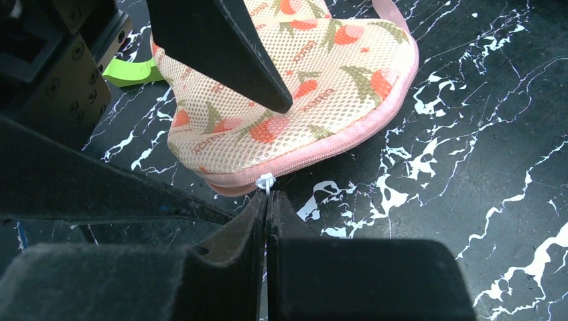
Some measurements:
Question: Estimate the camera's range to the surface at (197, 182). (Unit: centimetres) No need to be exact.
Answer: 28

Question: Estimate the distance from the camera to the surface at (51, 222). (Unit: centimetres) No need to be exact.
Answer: 31

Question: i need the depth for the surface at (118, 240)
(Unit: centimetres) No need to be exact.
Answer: 28

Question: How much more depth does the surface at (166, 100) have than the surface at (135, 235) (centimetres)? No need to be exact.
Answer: 4

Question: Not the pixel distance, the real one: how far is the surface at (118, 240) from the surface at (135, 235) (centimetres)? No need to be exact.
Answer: 2

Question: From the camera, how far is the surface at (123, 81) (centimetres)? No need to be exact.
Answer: 34

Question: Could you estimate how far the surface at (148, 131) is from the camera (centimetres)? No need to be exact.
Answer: 32

